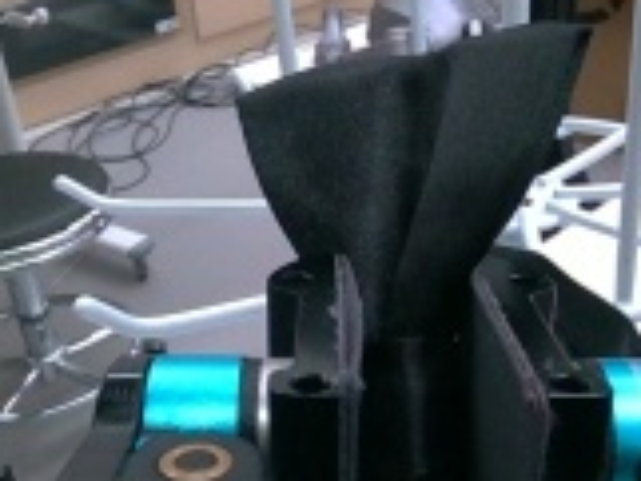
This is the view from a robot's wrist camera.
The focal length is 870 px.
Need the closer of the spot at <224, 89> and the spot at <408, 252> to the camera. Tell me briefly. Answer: The spot at <408, 252>, by the look of it.
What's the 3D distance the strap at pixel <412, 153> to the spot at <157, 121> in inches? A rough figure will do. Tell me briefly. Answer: Close to 102 inches.
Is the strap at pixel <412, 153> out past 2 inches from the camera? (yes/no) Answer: Yes
